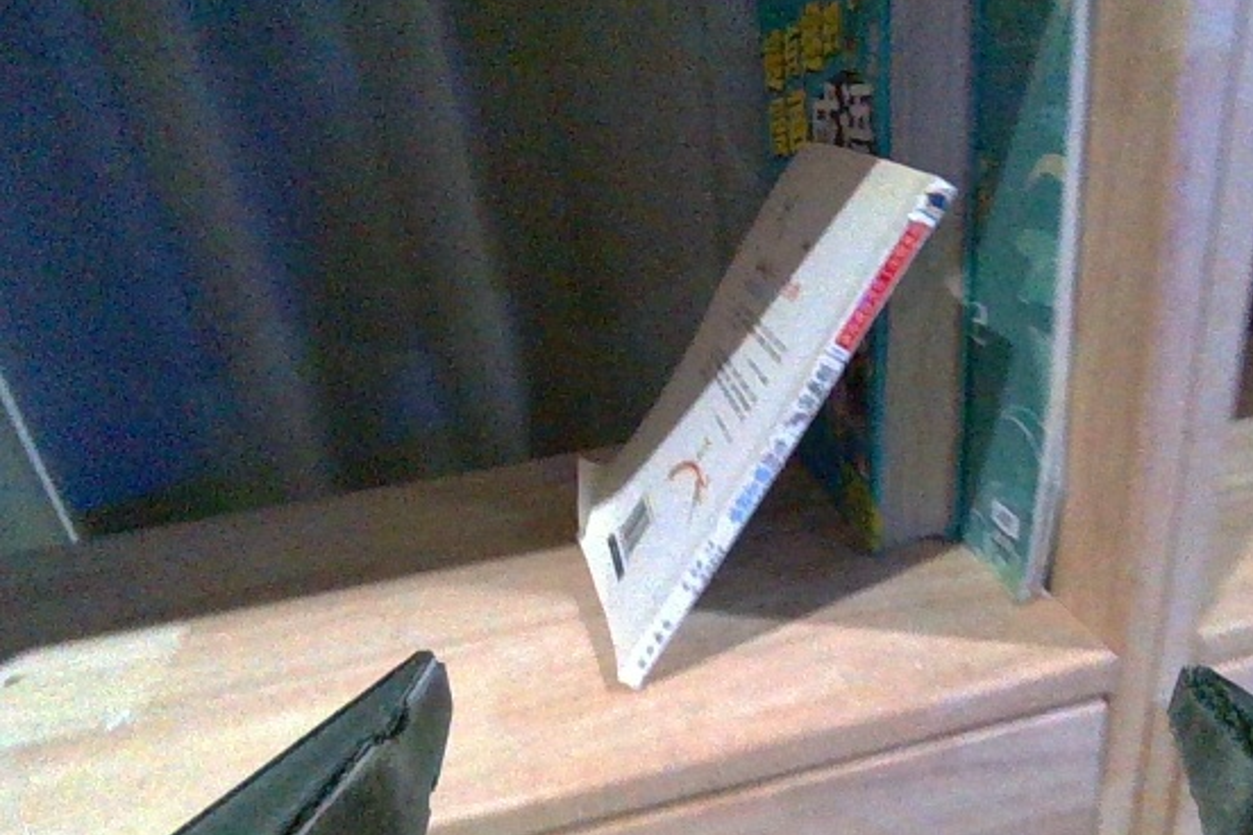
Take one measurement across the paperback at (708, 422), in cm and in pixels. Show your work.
True span ≈ 20.4 cm
Opposite edges: (598, 593), (880, 159)
Span in the image = √((880 - 598)² + (593 - 159)²) = 518 px
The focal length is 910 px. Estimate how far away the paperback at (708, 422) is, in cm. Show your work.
Depth = focal length × true span / span in the image = 910 × 20.4 / 518 = 35.8 cm
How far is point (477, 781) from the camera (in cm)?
30.0
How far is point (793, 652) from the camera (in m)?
0.348
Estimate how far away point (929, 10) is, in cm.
32.0
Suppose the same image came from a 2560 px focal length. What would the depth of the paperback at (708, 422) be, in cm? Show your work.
Depth = focal length × true span / span in the image = 2560 × 20.4 / 518 = 100.8 cm
